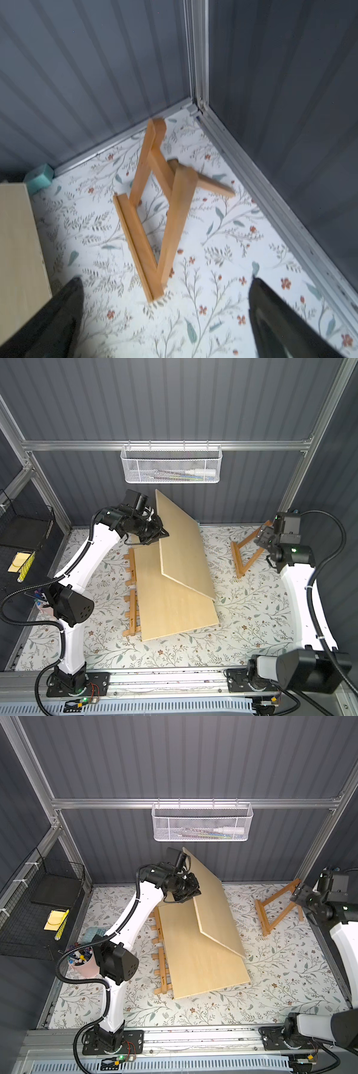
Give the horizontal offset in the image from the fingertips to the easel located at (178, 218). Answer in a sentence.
Compared with the fingertips, the easel located at (178, 218) sits off to the side by 0.9 cm right.

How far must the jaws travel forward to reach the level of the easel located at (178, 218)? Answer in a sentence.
The approach depth from the fingertips to the easel located at (178, 218) is about 11.7 cm.

